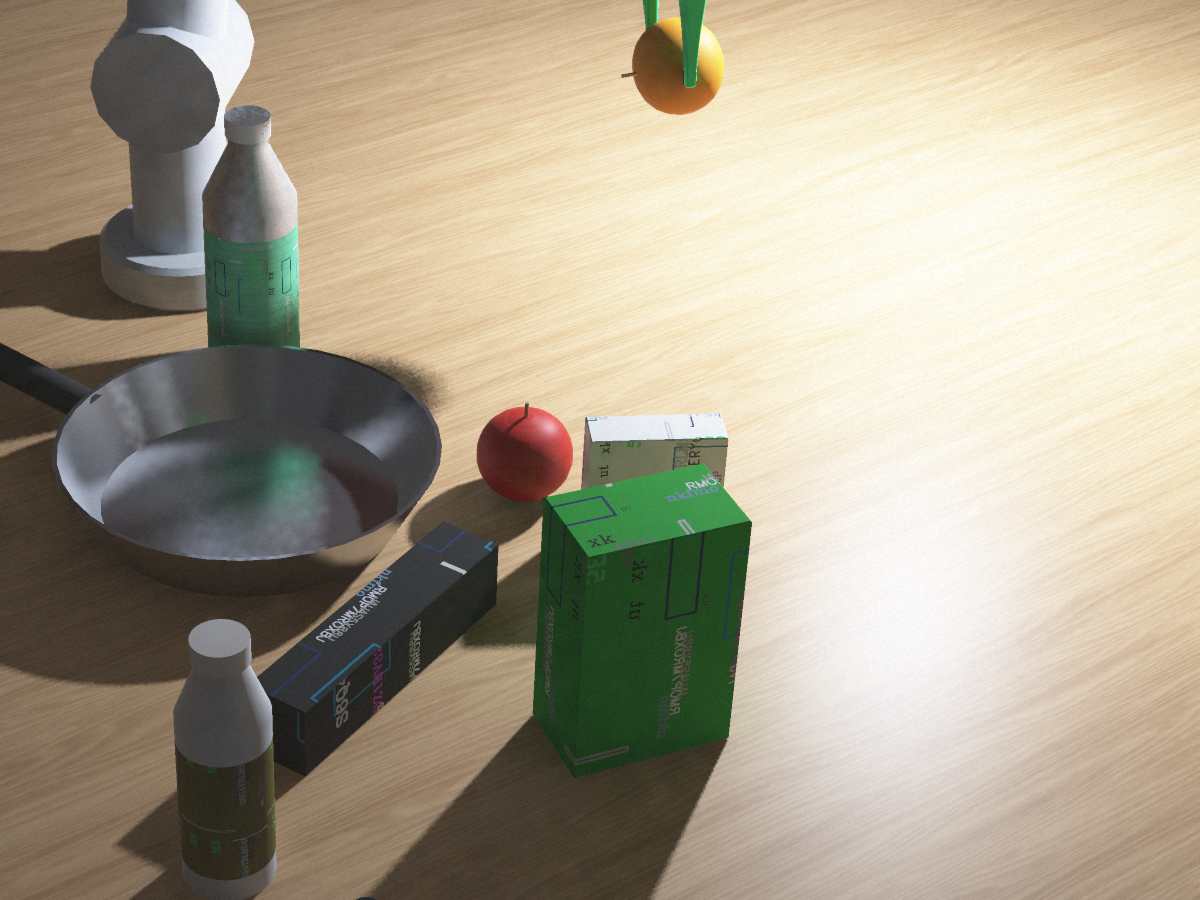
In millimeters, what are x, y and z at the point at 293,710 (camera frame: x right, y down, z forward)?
(-165, 140, 1305)

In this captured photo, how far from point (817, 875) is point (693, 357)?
0.52 m

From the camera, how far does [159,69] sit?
5.336 feet

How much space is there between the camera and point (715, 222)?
6.159ft

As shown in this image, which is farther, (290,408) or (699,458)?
(290,408)

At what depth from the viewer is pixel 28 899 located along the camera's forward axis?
124.0 centimetres

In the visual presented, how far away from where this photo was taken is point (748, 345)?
5.671 feet

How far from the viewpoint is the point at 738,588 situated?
1.31m

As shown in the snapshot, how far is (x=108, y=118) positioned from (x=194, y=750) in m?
0.61

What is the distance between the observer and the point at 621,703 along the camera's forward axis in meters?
1.32

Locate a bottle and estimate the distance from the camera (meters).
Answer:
[224,767], 1.195 meters

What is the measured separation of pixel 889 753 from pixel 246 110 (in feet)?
1.93

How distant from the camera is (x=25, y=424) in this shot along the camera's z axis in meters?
1.60

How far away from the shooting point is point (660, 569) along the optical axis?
4.197ft

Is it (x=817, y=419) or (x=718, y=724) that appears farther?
(x=817, y=419)

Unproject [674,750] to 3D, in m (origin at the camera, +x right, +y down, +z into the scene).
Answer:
(0.042, 0.168, 1.359)

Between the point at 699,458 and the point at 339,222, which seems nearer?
the point at 699,458

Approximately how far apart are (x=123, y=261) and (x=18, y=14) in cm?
50.9
